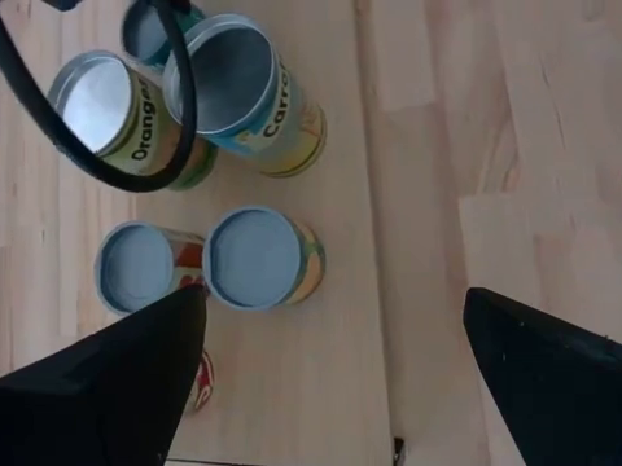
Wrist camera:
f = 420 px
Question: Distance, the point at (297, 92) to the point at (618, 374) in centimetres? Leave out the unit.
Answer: 22.4

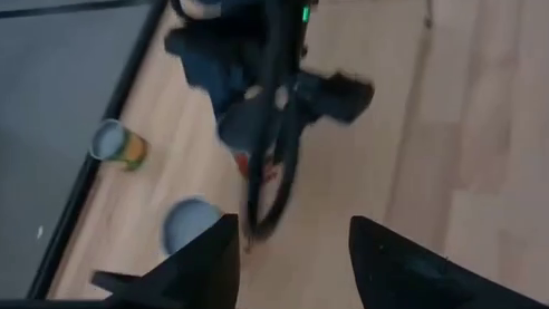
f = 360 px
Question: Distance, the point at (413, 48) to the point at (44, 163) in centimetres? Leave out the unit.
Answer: 223.5

